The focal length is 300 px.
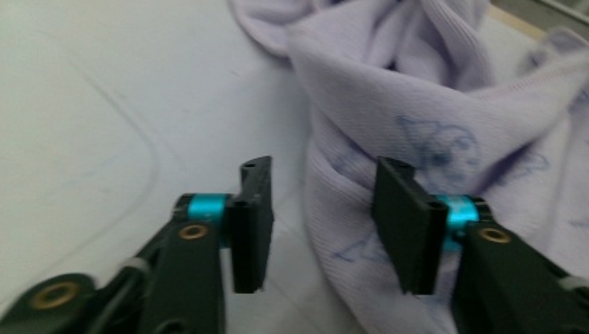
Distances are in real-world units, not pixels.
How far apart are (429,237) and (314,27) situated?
3.99 inches

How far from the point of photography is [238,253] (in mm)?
73

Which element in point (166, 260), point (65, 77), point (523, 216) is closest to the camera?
point (166, 260)

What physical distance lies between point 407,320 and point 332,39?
10.8 centimetres

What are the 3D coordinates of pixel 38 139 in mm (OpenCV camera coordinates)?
(-102, -11, 118)

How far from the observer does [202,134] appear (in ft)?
0.45

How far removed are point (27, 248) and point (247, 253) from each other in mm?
78

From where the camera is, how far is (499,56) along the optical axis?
24.7 cm

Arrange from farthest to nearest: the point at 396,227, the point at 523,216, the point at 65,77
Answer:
1. the point at 65,77
2. the point at 523,216
3. the point at 396,227

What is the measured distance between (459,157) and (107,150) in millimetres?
130

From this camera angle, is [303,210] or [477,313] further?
[303,210]

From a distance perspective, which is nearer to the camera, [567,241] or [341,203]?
[341,203]

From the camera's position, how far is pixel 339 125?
0.338 feet

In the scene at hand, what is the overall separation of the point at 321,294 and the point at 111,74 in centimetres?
14.0

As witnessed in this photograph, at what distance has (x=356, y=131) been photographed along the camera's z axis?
100 millimetres

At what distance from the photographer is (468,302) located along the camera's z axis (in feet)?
0.21

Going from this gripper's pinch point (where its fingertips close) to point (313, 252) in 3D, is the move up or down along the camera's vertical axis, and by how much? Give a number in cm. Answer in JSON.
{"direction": "down", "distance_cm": 2.3}

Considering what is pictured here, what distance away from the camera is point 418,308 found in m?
0.08

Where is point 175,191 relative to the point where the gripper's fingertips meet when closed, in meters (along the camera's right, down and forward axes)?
(-0.056, 0.002, 0.004)

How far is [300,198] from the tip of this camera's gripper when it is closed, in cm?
1.6

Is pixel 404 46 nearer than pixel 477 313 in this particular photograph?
No

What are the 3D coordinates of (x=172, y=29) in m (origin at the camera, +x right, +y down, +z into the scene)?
(-0.072, -0.081, 0.178)

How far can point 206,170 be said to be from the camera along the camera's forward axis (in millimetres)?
126

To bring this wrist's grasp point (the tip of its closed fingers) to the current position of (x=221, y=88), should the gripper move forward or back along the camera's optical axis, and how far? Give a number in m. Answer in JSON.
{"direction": "forward", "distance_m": 0.043}

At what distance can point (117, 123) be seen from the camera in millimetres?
131

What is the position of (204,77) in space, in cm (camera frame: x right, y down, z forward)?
(-4.7, -4.7, 15.9)
